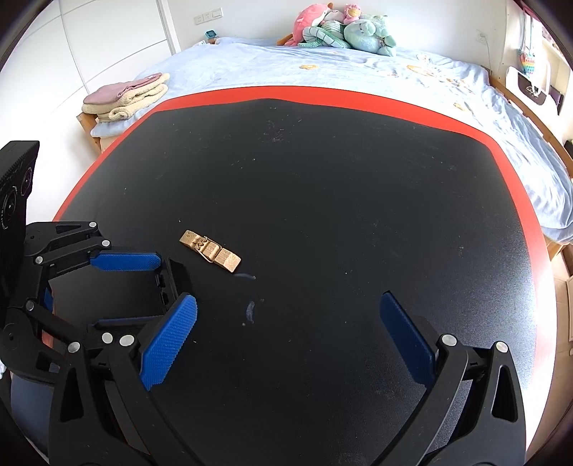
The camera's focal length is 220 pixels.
closer to camera (pixel (324,389) vs pixel (369,79)): pixel (324,389)
camera range to pixel (194,231) (m): 0.17
pixel (111,172) observed depth (m): 0.26
measured depth of pixel (202,185) (m): 0.20
depth of pixel (191,309) (m): 0.10
pixel (122,236) range from camera (m): 0.18
